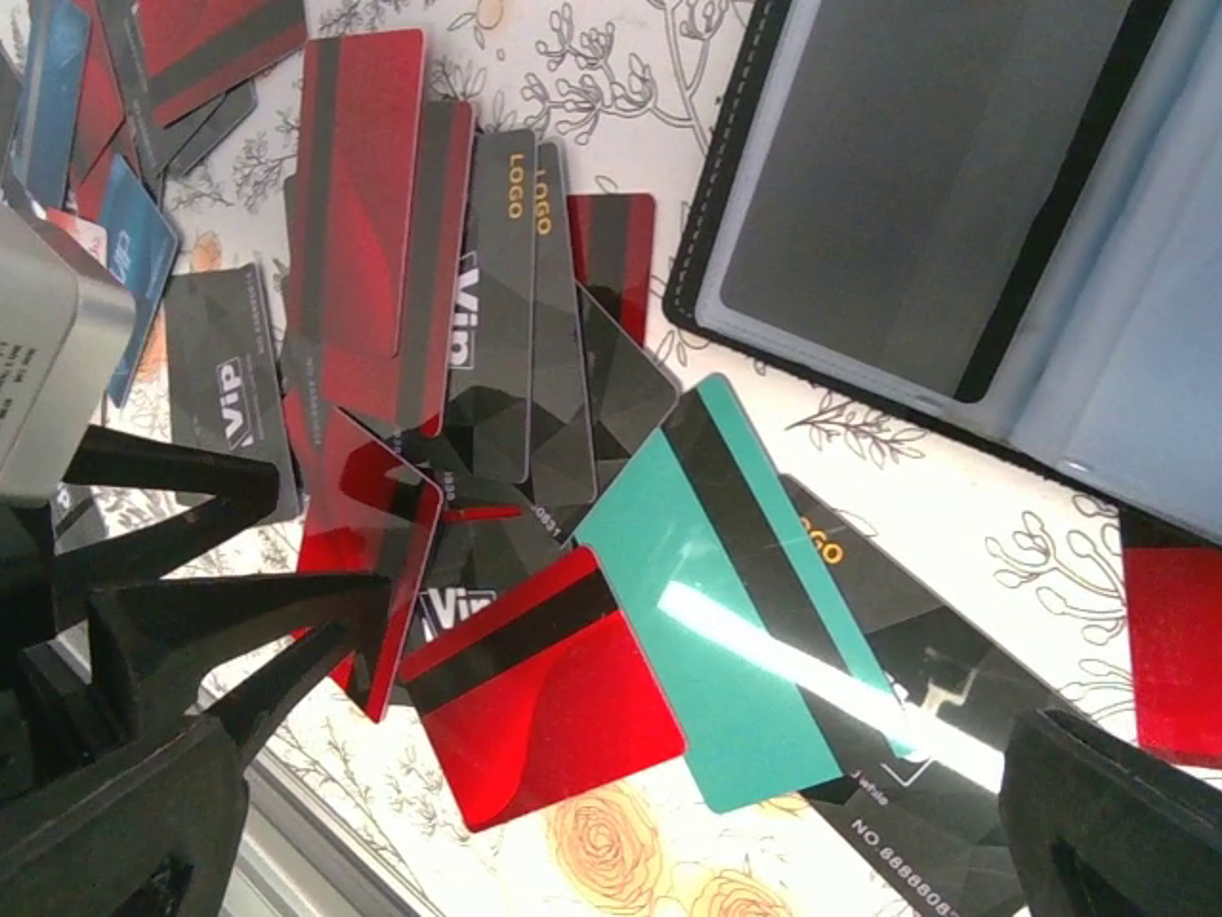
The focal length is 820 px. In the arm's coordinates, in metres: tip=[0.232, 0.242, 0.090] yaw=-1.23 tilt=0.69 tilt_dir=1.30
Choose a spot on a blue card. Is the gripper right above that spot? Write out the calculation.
Blue card: at (146, 239)
Going straight down, the gripper lands at: (866, 610)
Offset right in the image ≈ -0.267 m
Offset up in the image ≈ 0.104 m
Image right, in the arm's axes = (cos(yaw), sin(yaw)) = (cos(-1.23), sin(-1.23)) = (0.334, -0.942)
Image up, in the arm's axes = (-sin(yaw), cos(yaw)) = (0.942, 0.334)
Move = offset right · image right + offset up · image up = -0.267 · (0.334, -0.942) + 0.104 · (0.942, 0.334) = (0.009, 0.286) m
New position = tip + move = (0.232, 0.242) + (0.009, 0.286) = (0.241, 0.528) m
Distance to move = √(0.009² + 0.286²) = 0.286 m
Lined up (within 0.02 m)? 0.286 ≥ 0.02, so no
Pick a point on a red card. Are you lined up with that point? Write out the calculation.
Red card: at (533, 688)
Going straight down, the gripper lands at: (866, 610)
Offset right in the image ≈ -0.087 m
Offset up in the image ≈ -0.032 m
Image right, in the arm's axes = (cos(yaw), sin(yaw)) = (cos(-1.23), sin(-1.23)) = (0.334, -0.942)
Image up, in the arm's axes = (-sin(yaw), cos(yaw)) = (0.942, 0.334)
Move = offset right · image right + offset up · image up = -0.087 · (0.334, -0.942) + (-0.032) · (0.942, 0.334) = (-0.059, 0.071) m
New position = tip + move = (0.232, 0.242) + (-0.059, 0.071) = (0.173, 0.313) m
Distance to move = √((-0.059)² + 0.071²) = 0.092 m
Lined up (within 0.02 m)? 0.092 ≥ 0.02, so no
